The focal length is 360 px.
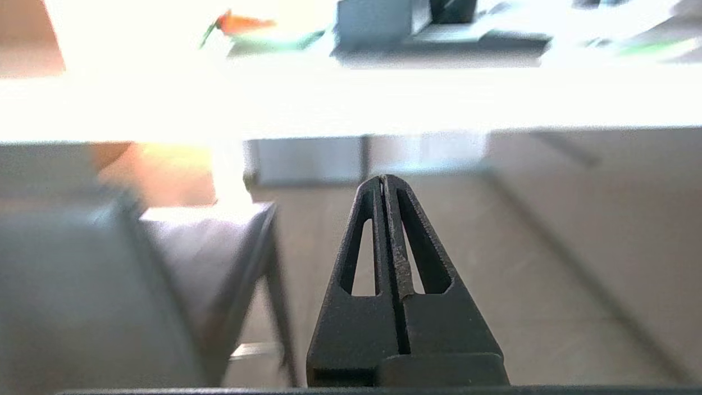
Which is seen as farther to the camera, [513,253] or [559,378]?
[513,253]

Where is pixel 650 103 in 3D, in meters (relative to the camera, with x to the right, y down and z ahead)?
(0.227, -0.072, 0.268)

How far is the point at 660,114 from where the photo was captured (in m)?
0.273

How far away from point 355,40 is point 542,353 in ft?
3.563

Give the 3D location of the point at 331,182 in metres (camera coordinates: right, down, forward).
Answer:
(-0.115, -0.092, 2.182)

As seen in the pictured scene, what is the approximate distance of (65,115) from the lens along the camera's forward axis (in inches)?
10.34

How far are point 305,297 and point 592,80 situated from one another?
4.033 feet

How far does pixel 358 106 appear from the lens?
0.264m

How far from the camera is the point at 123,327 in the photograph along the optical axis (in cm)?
27.8

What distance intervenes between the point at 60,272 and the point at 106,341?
0.068 m

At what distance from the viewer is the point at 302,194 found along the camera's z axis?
2083mm

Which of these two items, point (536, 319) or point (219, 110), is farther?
point (536, 319)

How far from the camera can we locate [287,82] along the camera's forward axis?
0.261m

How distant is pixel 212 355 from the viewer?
403 mm

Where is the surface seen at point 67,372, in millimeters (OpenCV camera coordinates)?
(-231, 143, 291)

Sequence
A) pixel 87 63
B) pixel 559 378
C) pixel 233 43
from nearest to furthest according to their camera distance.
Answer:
1. pixel 87 63
2. pixel 233 43
3. pixel 559 378

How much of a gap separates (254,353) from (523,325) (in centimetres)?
89.1

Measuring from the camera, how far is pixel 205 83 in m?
0.257

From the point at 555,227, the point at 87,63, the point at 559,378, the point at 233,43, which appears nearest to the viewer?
the point at 87,63

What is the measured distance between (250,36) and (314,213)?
137.0 cm

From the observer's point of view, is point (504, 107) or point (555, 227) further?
point (555, 227)

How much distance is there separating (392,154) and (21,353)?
6.695 ft

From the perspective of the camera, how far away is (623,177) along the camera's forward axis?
1071 millimetres
